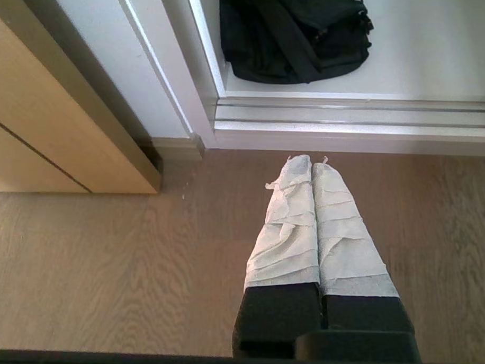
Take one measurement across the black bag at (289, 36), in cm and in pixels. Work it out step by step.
Physical size ≈ 33.7 cm
Opposite edges: (221, 36), (367, 36)
Size in pixels = 367 - 221 = 146 px
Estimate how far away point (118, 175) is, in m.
0.679
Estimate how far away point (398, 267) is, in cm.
70.2
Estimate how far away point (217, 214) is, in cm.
76.2
